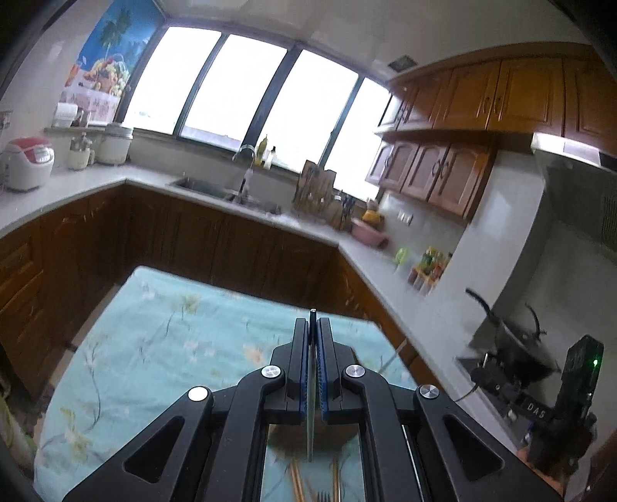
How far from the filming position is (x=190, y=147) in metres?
1.922

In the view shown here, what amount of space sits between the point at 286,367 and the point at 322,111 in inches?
108.52

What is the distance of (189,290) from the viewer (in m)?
0.607

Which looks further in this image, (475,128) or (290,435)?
(475,128)

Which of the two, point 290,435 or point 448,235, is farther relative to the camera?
point 448,235

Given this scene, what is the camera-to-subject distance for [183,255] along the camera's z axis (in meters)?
1.427

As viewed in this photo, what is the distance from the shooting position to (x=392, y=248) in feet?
6.583

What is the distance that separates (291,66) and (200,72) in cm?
98.1

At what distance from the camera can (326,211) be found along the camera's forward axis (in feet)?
7.193

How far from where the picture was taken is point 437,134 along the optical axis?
134.5cm

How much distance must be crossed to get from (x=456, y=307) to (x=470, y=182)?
0.710 m

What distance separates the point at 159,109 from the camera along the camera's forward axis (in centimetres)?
176.6

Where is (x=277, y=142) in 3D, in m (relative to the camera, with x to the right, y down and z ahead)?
(-0.348, -1.270, 2.308)

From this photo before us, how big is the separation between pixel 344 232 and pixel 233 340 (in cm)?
171.0

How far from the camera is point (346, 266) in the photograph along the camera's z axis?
144.5 cm

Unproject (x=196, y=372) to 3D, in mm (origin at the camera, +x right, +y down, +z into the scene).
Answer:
(-220, 209, 393)

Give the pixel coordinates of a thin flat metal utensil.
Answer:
(309, 405)

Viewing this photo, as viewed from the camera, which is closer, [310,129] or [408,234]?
[408,234]
